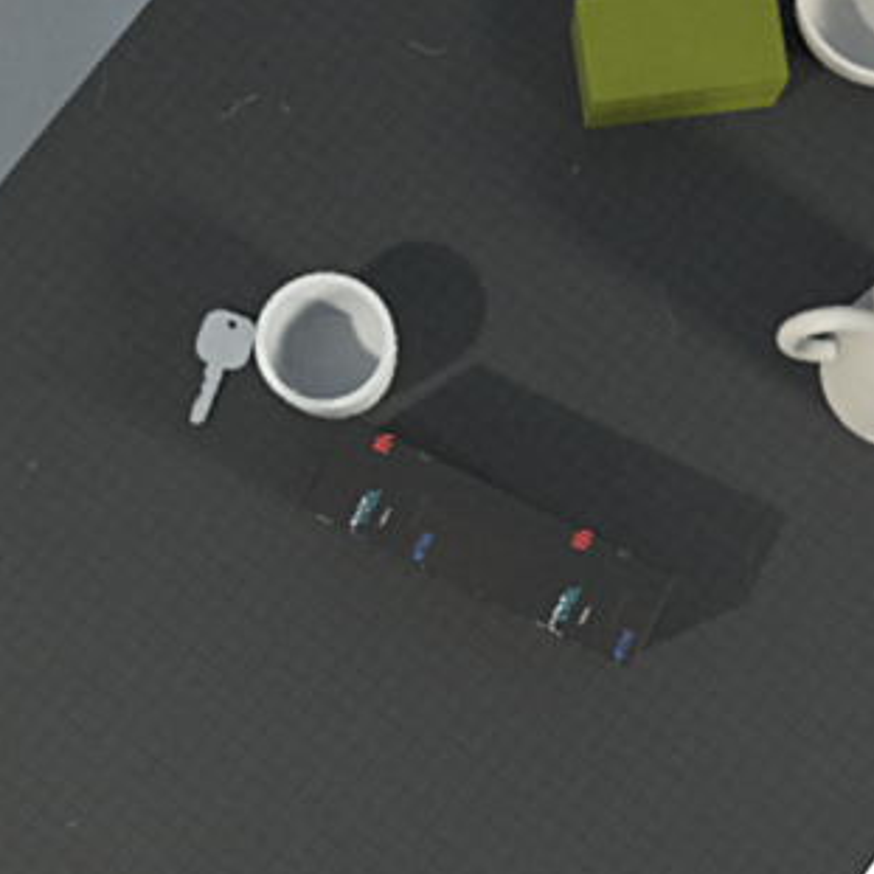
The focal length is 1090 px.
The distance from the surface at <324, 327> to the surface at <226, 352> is 1.9in.
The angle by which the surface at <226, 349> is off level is 1°.
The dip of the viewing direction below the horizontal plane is 80°.
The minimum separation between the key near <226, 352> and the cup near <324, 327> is 0.6in.
